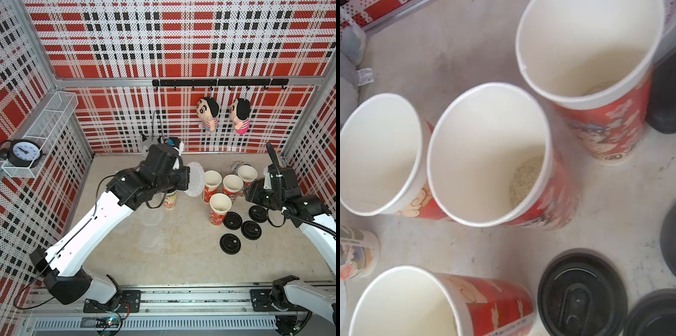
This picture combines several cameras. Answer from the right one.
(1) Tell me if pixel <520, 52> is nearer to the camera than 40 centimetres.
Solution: yes
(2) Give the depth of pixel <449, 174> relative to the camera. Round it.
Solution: 23 centimetres
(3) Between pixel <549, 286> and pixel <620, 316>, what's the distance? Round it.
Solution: 7 centimetres
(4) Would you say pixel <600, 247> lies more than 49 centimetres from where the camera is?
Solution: no
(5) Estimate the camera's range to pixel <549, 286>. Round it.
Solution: 31 centimetres
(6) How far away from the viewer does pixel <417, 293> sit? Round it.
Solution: 24 centimetres
